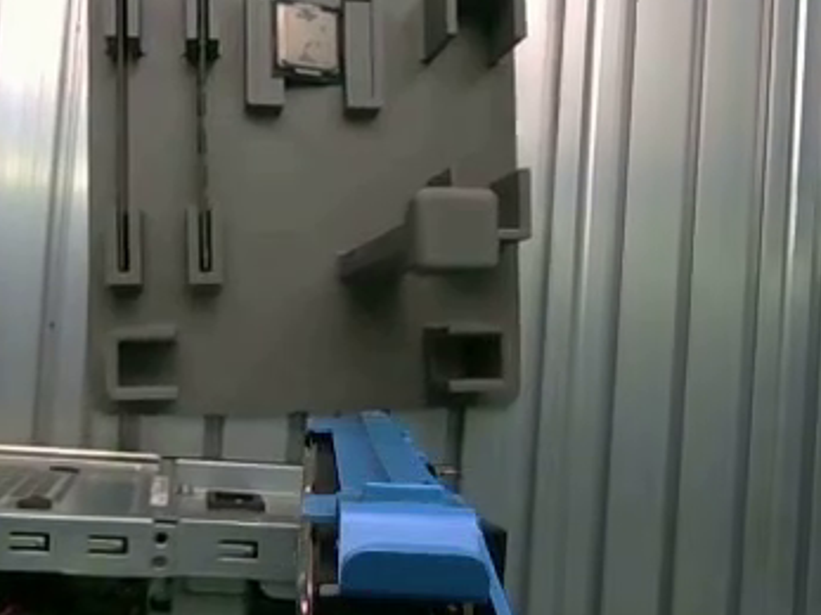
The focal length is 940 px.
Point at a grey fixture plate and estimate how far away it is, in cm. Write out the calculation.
Pixel: (287, 180)
Edges: (91, 190), (529, 193)
Span in pixels = √((529 - 91)² + (193 - 190)²) = 438 px
True span ≈ 20.2 cm
Depth = focal length · true span / span in pixels = 940 · 20.2 / 438 = 43.4 cm
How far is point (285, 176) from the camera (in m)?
0.447
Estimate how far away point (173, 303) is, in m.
0.435
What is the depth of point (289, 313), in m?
0.446
